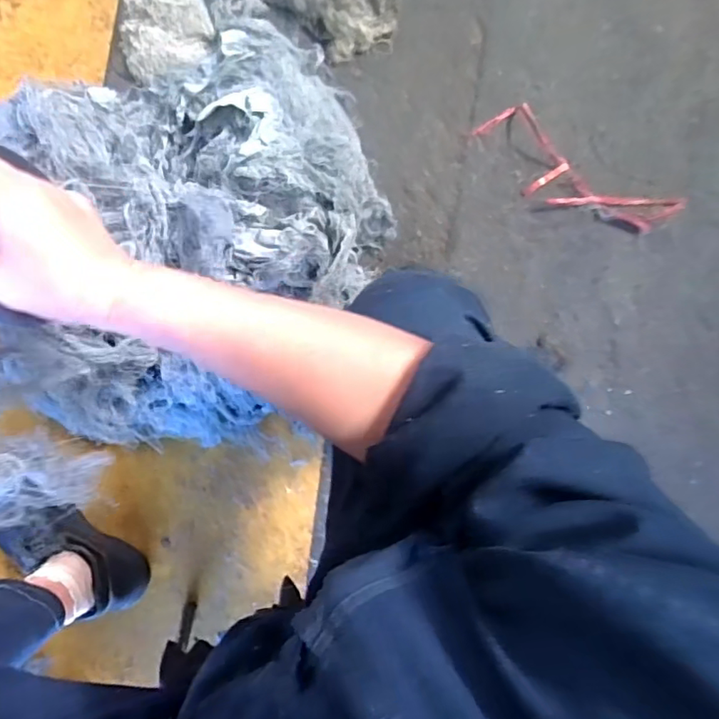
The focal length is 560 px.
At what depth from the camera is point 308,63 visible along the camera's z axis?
0.844m

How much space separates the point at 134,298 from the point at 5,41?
2.690 feet

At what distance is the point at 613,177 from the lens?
98.1cm

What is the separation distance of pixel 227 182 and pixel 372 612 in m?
0.559

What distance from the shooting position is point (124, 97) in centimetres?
84.6

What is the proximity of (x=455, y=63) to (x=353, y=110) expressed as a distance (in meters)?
0.195

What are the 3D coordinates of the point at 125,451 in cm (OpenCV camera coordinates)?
(-34.5, 13.6, 81.0)

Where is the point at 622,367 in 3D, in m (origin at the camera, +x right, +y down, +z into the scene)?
(0.408, 0.014, 0.891)

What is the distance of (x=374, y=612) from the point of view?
25.0 centimetres

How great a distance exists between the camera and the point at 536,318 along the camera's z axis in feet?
2.936

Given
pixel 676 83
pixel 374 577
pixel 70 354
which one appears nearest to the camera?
pixel 374 577

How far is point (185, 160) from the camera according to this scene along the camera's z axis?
797 mm

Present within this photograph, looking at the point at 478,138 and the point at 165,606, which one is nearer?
the point at 165,606

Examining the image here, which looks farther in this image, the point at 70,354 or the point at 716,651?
the point at 70,354

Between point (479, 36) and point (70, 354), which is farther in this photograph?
point (479, 36)

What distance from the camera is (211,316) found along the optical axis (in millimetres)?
323

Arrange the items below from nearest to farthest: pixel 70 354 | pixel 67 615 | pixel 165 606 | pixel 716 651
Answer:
pixel 716 651 < pixel 70 354 < pixel 67 615 < pixel 165 606

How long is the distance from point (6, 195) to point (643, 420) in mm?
853

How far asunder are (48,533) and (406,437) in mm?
661

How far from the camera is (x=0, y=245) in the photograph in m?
0.309

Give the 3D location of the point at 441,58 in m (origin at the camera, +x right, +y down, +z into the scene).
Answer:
(0.127, -0.473, 0.906)

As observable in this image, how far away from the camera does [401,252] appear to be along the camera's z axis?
876 mm

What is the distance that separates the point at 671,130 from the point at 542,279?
0.373 metres
